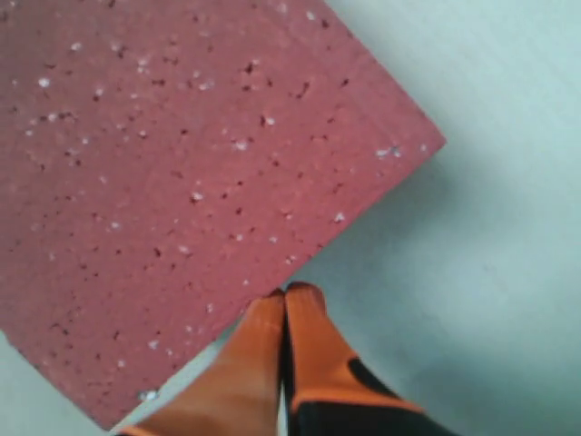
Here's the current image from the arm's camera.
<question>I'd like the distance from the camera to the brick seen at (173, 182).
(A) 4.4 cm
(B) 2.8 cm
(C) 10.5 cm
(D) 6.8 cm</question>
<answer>C</answer>
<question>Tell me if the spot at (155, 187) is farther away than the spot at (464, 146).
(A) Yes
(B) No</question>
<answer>B</answer>
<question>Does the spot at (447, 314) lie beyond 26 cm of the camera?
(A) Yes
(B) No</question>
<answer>B</answer>
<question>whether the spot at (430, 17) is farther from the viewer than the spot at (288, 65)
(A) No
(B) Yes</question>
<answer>B</answer>
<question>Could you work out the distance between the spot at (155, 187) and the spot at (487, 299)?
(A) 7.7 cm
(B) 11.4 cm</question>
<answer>B</answer>
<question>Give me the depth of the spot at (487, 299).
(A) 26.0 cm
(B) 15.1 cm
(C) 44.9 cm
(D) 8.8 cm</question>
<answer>B</answer>
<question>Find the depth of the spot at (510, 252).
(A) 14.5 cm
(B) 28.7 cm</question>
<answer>A</answer>
